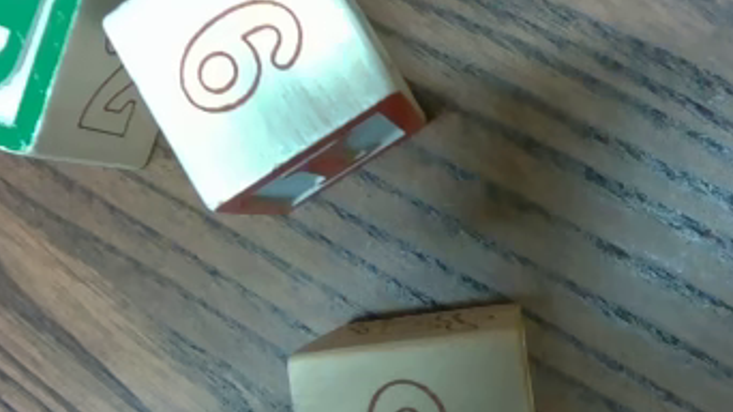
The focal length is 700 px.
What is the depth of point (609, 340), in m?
0.11
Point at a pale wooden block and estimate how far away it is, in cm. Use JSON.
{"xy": [275, 95], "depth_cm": 8.8}
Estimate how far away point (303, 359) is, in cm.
8.9
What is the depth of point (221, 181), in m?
0.09
